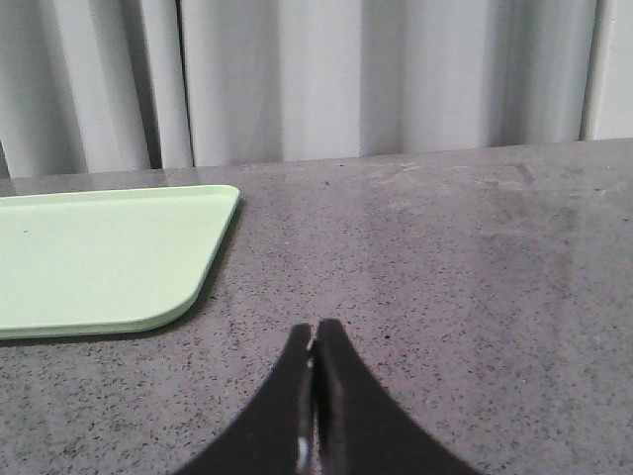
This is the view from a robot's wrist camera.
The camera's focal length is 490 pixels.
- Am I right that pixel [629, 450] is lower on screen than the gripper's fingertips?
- Yes.
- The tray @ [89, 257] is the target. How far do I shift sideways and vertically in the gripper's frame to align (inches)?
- You'd move 7.5 in to the left and 3.8 in down.
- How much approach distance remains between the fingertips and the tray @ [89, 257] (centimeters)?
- 27.4 cm along the approach axis.
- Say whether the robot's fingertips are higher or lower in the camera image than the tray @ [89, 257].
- The robot's fingertips are lower in the camera image.
